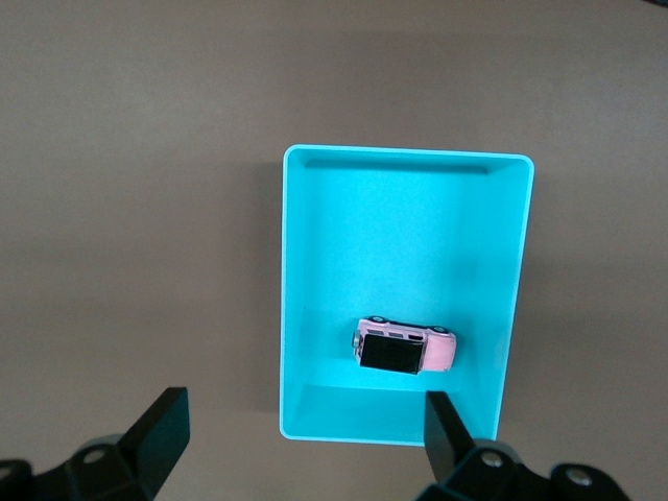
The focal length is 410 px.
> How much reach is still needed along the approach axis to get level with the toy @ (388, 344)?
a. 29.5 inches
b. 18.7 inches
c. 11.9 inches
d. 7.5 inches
c. 11.9 inches
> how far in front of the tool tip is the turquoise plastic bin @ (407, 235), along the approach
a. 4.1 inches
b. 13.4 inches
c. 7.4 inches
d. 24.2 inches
b. 13.4 inches
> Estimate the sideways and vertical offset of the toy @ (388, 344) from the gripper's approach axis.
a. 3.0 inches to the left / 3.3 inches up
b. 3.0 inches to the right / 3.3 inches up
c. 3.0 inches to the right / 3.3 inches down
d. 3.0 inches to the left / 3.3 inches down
c. 3.0 inches to the right / 3.3 inches down
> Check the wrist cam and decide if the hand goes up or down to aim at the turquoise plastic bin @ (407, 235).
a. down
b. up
b. up
